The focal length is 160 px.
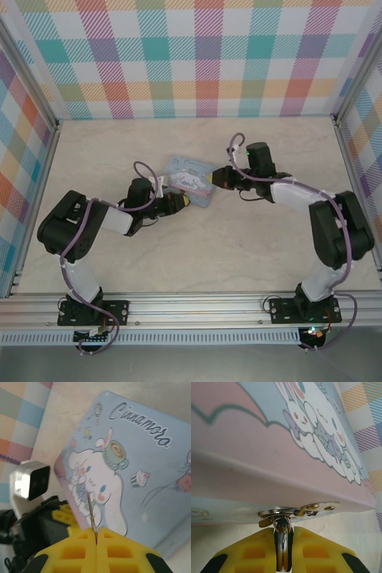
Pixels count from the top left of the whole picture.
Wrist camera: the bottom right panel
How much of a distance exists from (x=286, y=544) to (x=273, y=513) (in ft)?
0.050

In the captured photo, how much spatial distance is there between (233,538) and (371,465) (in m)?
0.661

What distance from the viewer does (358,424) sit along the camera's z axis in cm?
64.7

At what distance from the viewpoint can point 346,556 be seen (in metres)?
0.061

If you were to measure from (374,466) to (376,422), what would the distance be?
17.4 centimetres

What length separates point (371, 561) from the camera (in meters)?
0.396

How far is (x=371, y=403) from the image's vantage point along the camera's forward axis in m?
0.613

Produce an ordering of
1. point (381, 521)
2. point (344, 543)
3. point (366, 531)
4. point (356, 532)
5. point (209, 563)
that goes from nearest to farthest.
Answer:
point (209, 563) → point (344, 543) → point (356, 532) → point (366, 531) → point (381, 521)

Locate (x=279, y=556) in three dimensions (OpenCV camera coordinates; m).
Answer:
(-0.003, 0.032, 0.063)

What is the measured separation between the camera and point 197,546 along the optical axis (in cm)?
9.3

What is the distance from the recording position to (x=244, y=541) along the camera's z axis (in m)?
0.072

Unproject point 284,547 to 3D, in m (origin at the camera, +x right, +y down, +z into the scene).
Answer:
(-0.001, 0.029, 0.064)

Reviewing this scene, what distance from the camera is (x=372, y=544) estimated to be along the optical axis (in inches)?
17.33

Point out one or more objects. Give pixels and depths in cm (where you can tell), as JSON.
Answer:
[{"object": "pale blue cartoon tin", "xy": [257, 442]}, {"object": "silvery hasp", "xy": [316, 508]}, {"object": "padlock", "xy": [283, 545], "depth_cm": 6.5}]

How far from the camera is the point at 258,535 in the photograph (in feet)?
0.259

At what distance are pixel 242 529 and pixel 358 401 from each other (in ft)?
2.304

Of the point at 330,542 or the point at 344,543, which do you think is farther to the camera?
the point at 344,543

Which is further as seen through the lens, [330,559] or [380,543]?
[380,543]
